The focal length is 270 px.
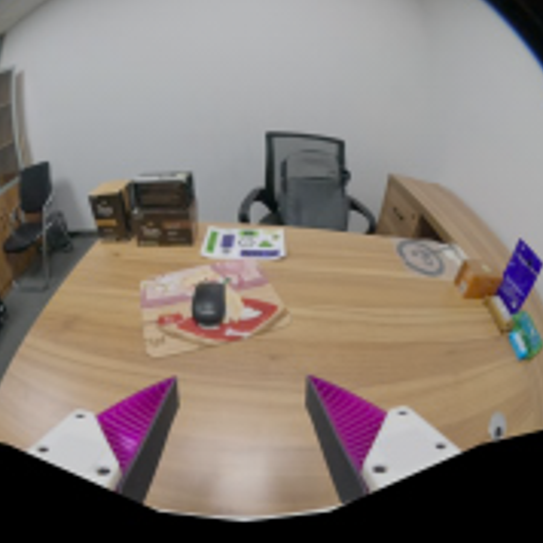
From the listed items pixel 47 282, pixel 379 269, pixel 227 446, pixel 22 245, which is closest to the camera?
pixel 227 446

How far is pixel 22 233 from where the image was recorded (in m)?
1.32

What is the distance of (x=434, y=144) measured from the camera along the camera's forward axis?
1485 millimetres

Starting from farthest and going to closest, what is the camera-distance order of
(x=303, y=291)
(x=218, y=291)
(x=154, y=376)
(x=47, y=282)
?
1. (x=47, y=282)
2. (x=303, y=291)
3. (x=218, y=291)
4. (x=154, y=376)

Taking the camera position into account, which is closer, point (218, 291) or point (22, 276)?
point (218, 291)

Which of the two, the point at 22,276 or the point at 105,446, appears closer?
the point at 105,446

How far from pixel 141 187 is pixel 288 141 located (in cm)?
96.0

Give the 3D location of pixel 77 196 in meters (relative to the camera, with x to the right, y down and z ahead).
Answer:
(-1.615, -0.658, 1.755)

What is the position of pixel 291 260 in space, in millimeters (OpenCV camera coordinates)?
(46, -25, 615)

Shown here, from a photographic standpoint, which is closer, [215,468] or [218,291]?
[215,468]

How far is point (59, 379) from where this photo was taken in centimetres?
31.0

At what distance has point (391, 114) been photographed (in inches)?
55.44

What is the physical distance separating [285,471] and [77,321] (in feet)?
1.48

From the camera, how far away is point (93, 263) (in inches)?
21.78

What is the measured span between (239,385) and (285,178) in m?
1.05

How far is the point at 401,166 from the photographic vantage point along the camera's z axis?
163.2cm

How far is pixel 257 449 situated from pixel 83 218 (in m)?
2.38

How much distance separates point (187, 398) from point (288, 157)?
3.771ft

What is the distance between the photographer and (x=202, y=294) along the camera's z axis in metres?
0.46

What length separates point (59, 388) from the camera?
29.8 centimetres

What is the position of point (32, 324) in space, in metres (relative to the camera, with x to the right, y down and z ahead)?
(-1.561, 0.344, 1.185)

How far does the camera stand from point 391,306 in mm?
520

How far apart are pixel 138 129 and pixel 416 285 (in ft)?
6.06
